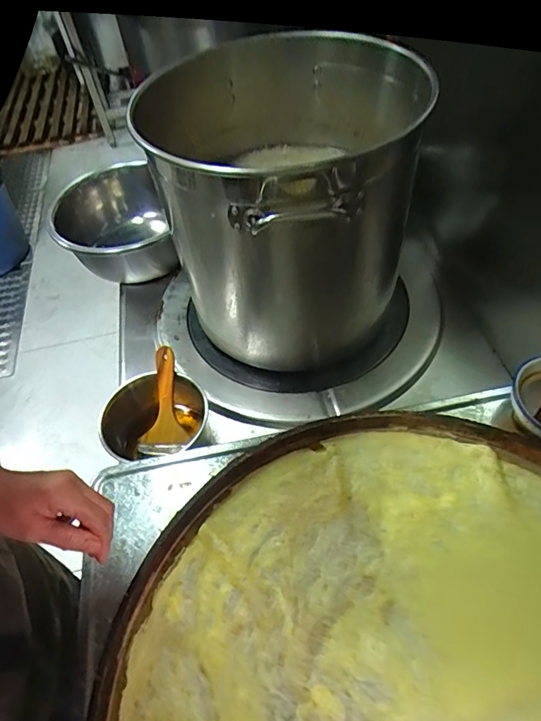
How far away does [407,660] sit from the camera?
0.41 metres

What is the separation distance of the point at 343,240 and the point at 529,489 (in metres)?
0.38

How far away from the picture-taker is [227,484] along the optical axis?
52.5cm

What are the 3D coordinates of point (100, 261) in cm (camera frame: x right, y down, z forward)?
(-35.8, -20.9, 100.5)

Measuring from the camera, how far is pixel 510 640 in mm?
416

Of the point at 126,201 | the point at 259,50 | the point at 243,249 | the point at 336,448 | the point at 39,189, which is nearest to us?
the point at 336,448

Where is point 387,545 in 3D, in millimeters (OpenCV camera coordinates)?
(116, 183, 471)

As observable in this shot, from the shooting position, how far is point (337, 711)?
391 millimetres

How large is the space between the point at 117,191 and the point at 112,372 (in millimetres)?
774

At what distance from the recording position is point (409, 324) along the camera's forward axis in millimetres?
861

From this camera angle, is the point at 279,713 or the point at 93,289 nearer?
the point at 279,713

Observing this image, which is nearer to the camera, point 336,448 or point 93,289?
point 336,448

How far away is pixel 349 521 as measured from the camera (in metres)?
0.49

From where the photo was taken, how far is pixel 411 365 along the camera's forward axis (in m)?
0.81

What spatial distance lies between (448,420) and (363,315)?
12.55 inches

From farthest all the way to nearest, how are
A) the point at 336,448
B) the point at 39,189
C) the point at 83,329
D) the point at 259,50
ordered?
the point at 39,189, the point at 83,329, the point at 259,50, the point at 336,448

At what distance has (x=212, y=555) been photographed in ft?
1.56

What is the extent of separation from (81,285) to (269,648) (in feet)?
5.58

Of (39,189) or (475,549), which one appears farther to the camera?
(39,189)

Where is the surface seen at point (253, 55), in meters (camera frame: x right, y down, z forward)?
(-0.029, -0.512, 0.801)

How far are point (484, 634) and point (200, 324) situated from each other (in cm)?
66.0

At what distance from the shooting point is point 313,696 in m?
0.40

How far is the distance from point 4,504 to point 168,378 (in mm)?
359
